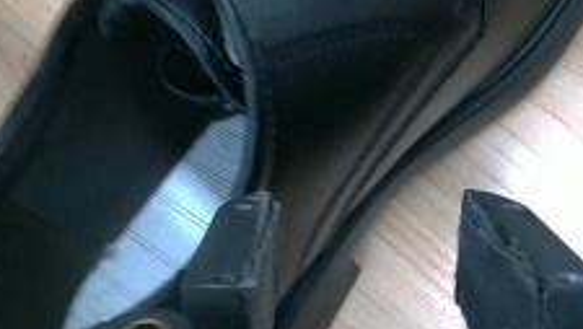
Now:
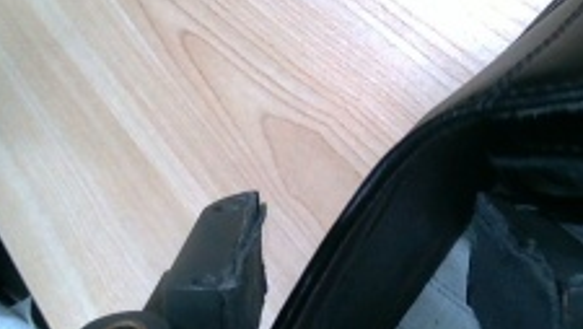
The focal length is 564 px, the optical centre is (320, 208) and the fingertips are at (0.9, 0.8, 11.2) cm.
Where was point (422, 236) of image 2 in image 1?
[135, 149]
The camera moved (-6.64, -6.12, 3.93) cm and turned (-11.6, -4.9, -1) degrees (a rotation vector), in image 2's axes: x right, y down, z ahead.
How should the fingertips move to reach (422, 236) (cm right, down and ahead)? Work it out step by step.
Same point in image 1: (135, 149)
Lens distortion: small
Corrected for the turn = (135, 149) rotated by (11.6, 4.9, 1) degrees = (183, 29)
Shift in x = 183 − 422 = -239 px
Pixels from centre = 183 − 320 = -137 px
Depth = (focal length × move right − pixels from centre × move ahead) ÷ shift = (564 × (-6.64) − (-137) × 3.93) ÷ (-239) = (-3744.96 − (-538.41)) ÷ (-239) = -3206.55 ÷ (-239) = 13.4 cm
Right of the camera = (x − centre x) × depth ÷ focal length = (422 − 320) × 13.4 ÷ 564 = 2.4 cm
Down from the camera = (y − centre y) × depth ÷ focal length = (236 − 208) × 13.4 ÷ 564 = 0.7 cm
Offset = (right, down, depth) − fingertips = (2.4, 0.7, 13.4) − (0.9, 0.8, 11.2) = (1.5, -0.1, 2.2) cm
Between the fingers? no
